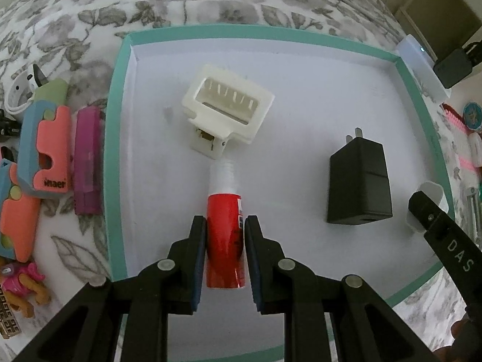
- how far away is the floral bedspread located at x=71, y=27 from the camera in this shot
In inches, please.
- Depth: 6.9in.
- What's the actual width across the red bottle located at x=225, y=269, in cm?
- It measures about 1.8cm.
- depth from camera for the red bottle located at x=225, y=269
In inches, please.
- It's about 3.8in away.
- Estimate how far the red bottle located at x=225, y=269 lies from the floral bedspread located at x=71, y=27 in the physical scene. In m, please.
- Approximately 0.282m.
